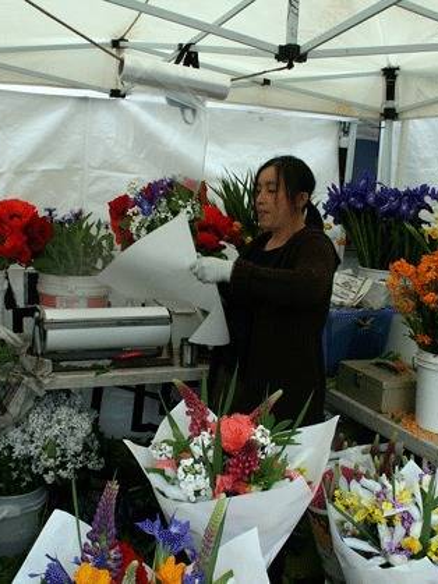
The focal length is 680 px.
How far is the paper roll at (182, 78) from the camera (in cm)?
230.7
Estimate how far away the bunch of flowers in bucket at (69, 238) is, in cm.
230.3
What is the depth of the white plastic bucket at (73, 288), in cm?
230.3
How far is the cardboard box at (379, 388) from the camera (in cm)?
194.9
